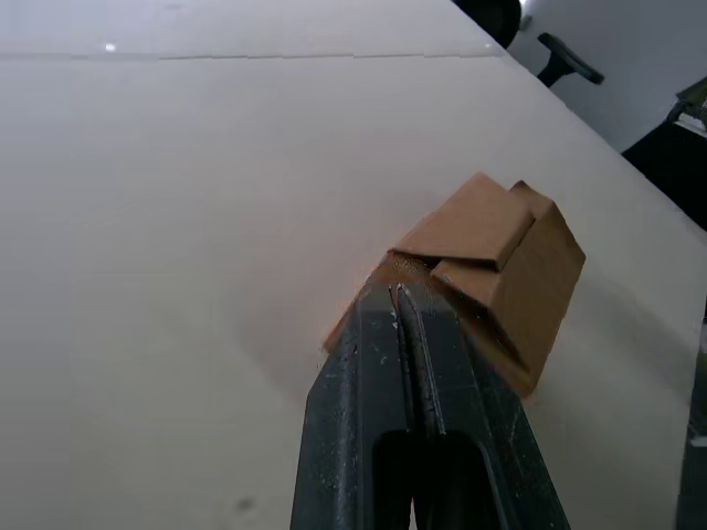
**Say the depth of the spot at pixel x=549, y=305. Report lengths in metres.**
approx. 0.156 m

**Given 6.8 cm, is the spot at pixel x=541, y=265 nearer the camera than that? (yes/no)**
no

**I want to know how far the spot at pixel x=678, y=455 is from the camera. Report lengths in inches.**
approx. 9.8 in

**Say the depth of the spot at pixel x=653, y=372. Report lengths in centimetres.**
approx. 29.2 cm

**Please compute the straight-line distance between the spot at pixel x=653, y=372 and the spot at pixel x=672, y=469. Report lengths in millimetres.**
approx. 71 mm

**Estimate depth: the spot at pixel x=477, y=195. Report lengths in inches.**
approx. 7.4 in

